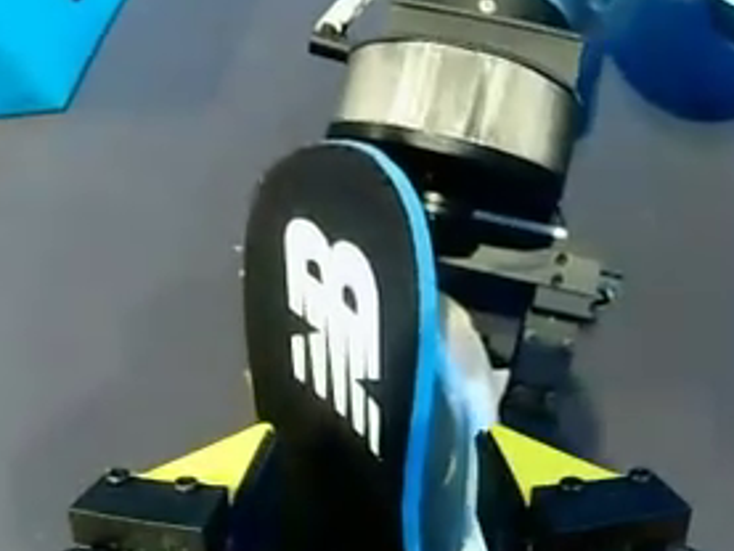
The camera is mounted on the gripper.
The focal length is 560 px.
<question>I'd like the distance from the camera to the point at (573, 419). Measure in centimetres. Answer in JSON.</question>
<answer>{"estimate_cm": 23.7}</answer>
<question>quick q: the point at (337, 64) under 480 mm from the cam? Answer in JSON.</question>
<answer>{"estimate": true}</answer>
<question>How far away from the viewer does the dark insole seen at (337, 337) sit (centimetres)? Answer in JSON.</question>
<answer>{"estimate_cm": 14.2}</answer>
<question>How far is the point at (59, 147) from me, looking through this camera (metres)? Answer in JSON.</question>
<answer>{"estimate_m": 0.370}</answer>
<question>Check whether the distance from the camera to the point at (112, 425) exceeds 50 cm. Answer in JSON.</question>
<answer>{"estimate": false}</answer>
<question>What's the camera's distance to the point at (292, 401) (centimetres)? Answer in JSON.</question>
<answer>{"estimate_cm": 15.0}</answer>
